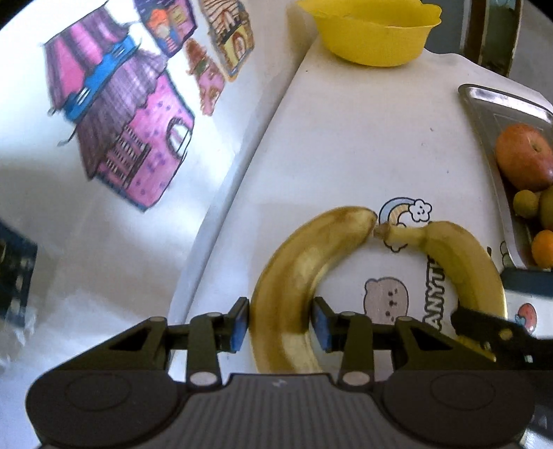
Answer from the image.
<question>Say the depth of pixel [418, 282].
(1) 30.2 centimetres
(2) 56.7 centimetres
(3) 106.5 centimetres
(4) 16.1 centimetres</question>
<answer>(4)</answer>
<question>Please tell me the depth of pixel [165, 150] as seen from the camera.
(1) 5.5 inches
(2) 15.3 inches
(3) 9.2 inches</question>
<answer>(1)</answer>
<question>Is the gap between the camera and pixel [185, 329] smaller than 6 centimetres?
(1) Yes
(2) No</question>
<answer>(2)</answer>
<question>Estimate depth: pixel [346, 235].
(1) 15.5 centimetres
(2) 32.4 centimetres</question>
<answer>(1)</answer>
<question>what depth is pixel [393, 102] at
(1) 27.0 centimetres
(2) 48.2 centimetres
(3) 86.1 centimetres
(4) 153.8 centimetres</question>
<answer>(1)</answer>
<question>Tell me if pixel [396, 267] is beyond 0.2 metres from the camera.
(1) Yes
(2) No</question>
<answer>(2)</answer>
